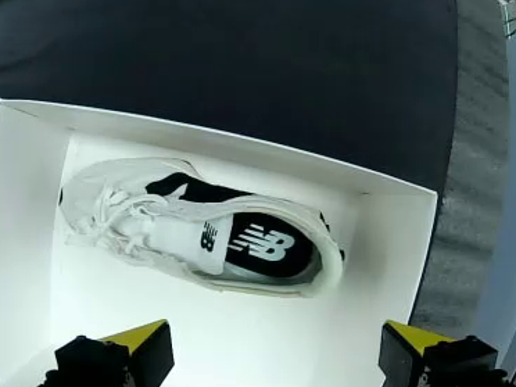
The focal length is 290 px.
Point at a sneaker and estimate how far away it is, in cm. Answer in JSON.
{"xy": [149, 208], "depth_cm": 22.5}
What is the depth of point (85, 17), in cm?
28.1
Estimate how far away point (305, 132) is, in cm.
31.9
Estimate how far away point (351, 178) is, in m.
0.227
